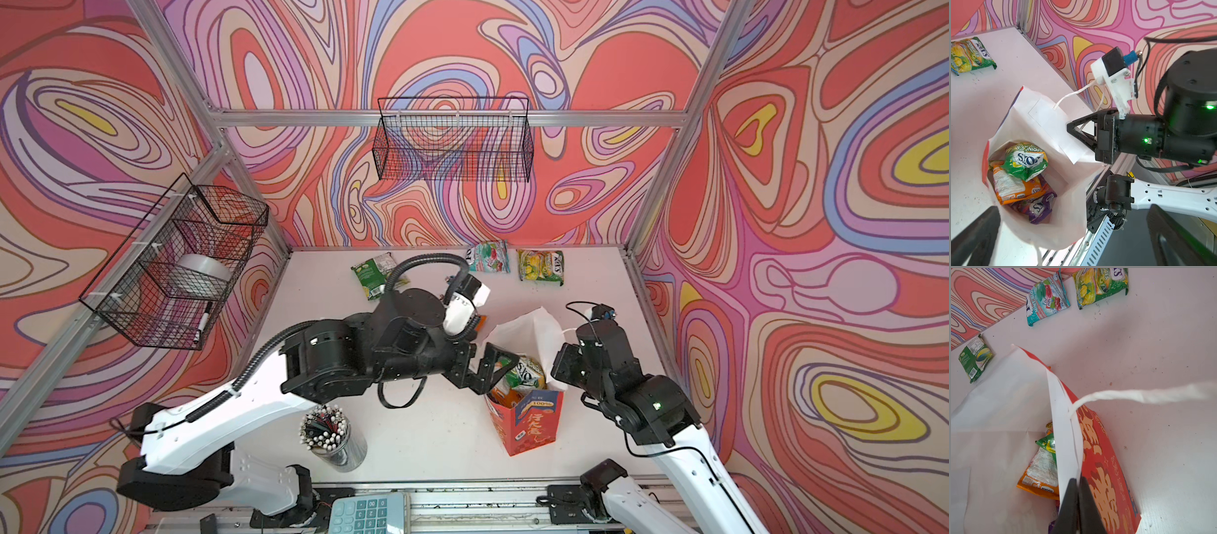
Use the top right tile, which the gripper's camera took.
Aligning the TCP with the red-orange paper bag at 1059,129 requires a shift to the left.
